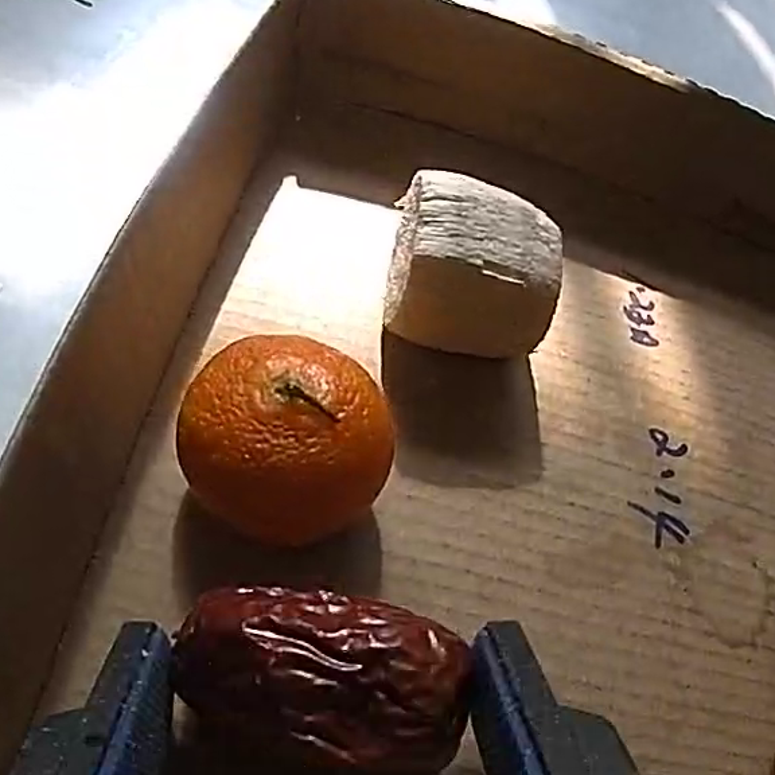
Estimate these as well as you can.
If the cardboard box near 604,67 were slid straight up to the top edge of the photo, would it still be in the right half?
Yes.
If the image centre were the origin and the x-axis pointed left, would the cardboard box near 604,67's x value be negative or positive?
Negative.
